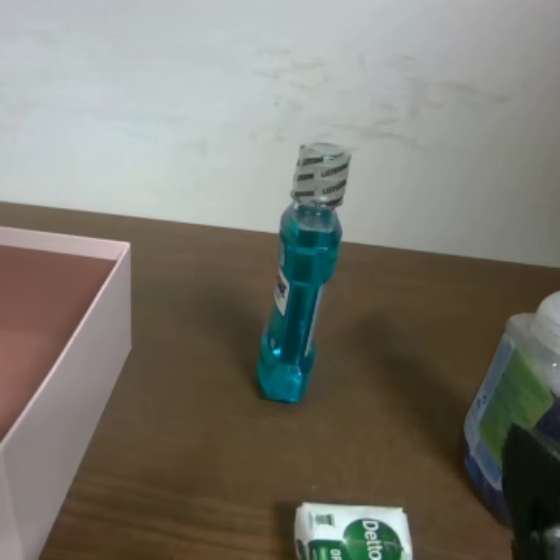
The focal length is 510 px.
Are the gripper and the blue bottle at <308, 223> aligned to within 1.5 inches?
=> No
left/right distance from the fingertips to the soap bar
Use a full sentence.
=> Lining my fingers up with the soap bar takes a sideways move of 2.3 inches right.
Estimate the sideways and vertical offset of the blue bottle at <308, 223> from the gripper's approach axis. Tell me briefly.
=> Shift 2.0 inches right and 0.9 inches down.
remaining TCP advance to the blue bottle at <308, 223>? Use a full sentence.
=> The approach depth from the fingertips to the blue bottle at <308, 223> is about 8.5 inches.
